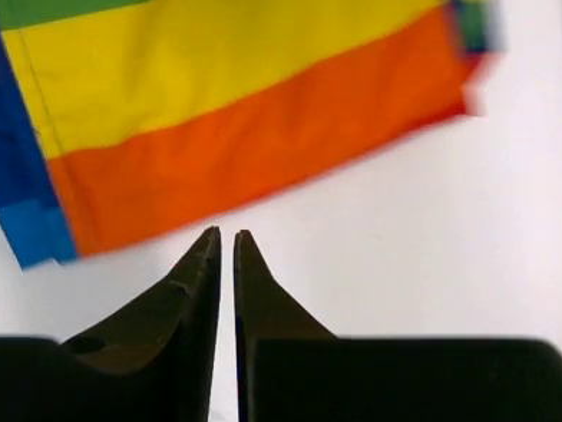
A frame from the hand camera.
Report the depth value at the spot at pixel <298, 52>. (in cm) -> 31.9 cm
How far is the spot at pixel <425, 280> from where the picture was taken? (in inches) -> 16.7 in
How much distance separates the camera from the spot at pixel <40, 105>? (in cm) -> 27.3 cm
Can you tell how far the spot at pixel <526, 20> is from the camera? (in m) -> 0.395 m
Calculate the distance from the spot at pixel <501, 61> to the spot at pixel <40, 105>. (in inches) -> 12.0 in
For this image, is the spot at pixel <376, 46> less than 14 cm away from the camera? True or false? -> False
